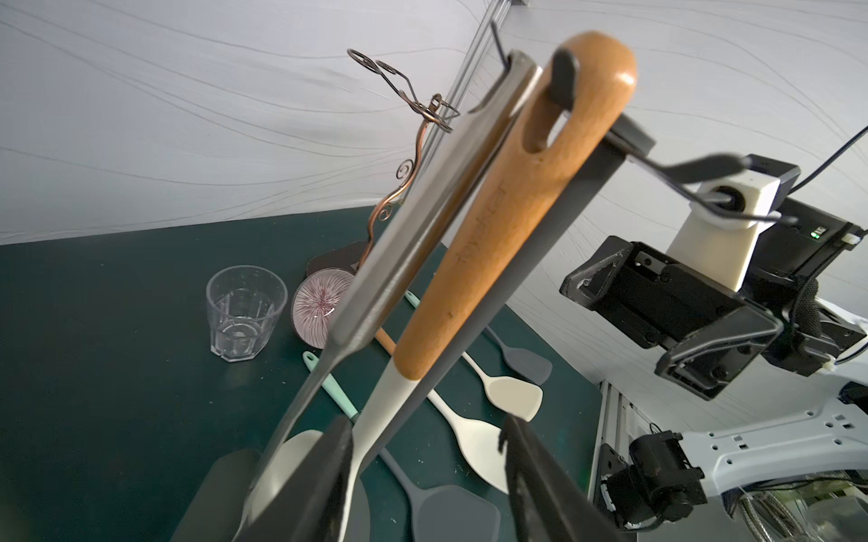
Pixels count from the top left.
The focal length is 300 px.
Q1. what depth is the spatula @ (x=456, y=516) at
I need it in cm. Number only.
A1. 36.2

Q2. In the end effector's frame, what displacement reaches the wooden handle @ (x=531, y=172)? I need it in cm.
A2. 2.6 right, 7.2 up and 1.8 forward

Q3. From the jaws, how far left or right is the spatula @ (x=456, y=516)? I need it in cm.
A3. 3.2 right

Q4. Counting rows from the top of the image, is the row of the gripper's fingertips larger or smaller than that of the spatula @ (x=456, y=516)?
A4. smaller

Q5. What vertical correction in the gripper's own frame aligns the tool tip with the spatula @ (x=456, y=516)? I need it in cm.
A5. 33.0 down

